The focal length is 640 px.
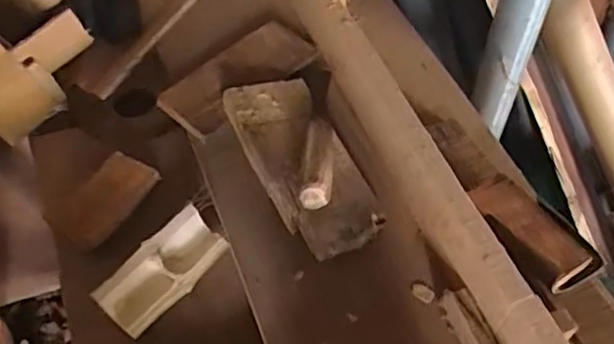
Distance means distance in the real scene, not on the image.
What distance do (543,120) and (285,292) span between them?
71.7 cm

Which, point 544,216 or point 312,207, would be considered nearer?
point 312,207

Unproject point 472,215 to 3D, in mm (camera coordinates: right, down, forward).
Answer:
(141, 37, 542)

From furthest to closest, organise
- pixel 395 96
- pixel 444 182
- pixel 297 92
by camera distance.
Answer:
pixel 297 92 → pixel 395 96 → pixel 444 182

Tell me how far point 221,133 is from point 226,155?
0.110ft

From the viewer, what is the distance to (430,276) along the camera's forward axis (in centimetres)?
61.5

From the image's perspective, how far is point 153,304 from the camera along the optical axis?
60.6 centimetres

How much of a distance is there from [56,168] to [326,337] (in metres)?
0.445

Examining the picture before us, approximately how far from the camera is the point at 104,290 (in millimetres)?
602

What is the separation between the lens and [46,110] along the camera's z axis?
752 millimetres

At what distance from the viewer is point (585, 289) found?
26.08 inches

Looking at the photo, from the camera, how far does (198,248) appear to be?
2.119 feet

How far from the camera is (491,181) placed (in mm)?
731

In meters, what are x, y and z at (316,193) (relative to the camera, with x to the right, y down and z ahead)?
(0.008, 0.020, 0.587)

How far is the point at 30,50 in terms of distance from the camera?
2.334ft

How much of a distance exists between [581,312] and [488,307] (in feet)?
0.602

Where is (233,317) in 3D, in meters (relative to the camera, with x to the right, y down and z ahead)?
(-0.072, 0.144, 0.632)

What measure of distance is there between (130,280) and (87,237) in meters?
0.092

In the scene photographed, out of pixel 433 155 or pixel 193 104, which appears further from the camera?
pixel 193 104

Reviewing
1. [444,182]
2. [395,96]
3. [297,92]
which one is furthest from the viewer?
[297,92]

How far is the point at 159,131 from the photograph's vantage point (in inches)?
30.91

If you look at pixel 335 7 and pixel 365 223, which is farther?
pixel 335 7

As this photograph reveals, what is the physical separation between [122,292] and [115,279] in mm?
14
